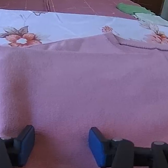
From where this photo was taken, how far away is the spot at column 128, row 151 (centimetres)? 9.1 cm
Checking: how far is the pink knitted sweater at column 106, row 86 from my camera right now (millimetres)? 220 mm
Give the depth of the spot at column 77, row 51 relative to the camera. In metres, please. 0.272 m
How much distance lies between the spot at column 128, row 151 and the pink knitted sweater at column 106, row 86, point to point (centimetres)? 13.3 cm
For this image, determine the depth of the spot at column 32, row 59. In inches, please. 8.9 in
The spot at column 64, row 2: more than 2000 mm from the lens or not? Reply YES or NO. NO
